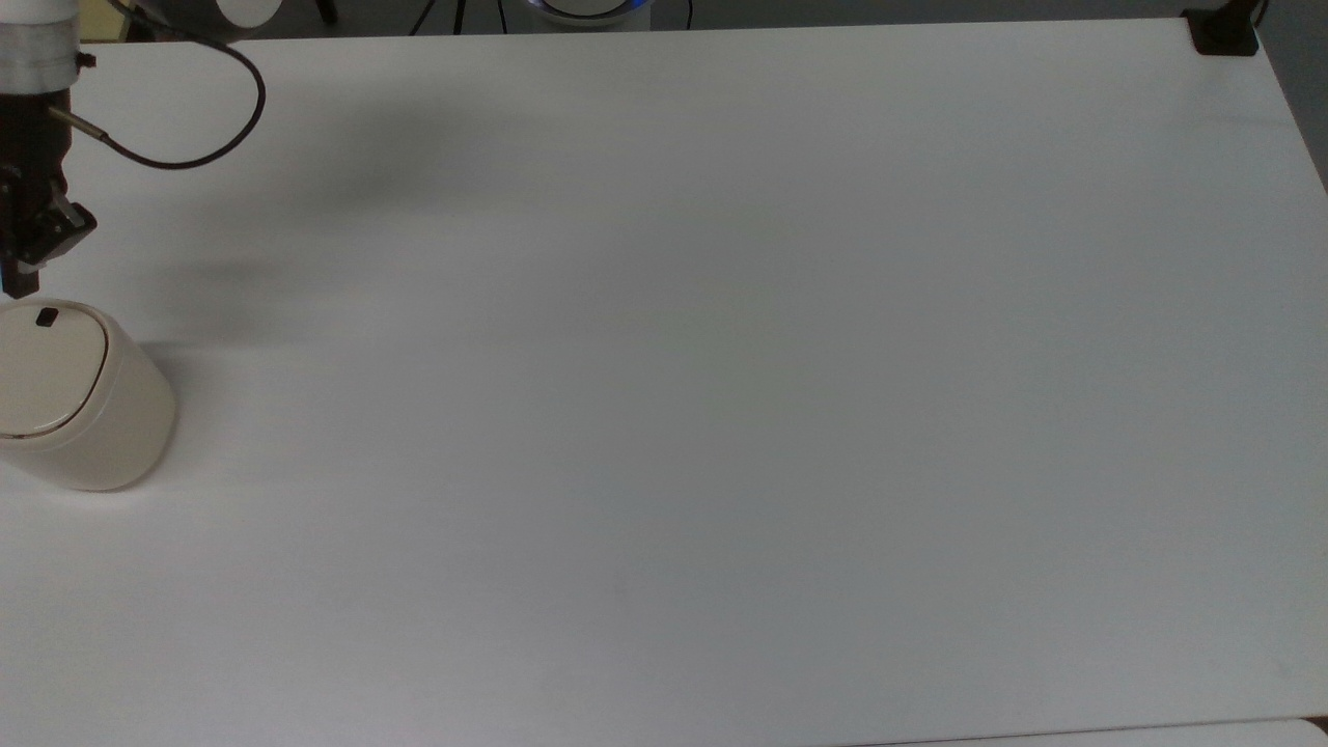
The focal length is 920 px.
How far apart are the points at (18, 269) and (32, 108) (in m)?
0.148
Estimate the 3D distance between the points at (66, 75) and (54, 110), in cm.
2.9
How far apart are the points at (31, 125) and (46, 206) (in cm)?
6.5
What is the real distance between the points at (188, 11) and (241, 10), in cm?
3.1
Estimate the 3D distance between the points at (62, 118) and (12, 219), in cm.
8.6
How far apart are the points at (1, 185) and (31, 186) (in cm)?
2.0
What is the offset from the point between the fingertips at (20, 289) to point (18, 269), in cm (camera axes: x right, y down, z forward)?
1.3, -1.4, -2.0
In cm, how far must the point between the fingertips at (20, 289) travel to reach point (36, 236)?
5.4
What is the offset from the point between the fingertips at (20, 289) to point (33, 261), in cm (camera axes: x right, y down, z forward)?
3.7, -1.7, -3.9
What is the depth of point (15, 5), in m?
0.567
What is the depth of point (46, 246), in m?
0.669
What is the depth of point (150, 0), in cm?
60.2
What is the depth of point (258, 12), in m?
0.618
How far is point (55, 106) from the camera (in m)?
0.629
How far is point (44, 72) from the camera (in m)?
0.600
